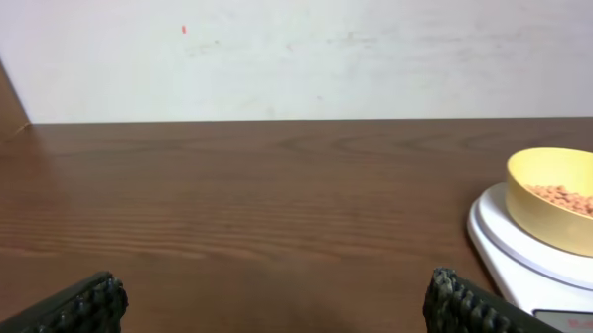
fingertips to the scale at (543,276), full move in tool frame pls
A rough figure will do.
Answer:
right 22 cm, then down 11 cm, then forward 13 cm
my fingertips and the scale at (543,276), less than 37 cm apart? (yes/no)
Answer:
yes
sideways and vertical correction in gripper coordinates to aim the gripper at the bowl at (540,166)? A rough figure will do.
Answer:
right 26 cm, then down 6 cm
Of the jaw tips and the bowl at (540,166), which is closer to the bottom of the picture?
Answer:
the jaw tips
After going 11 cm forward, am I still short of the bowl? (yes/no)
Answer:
yes
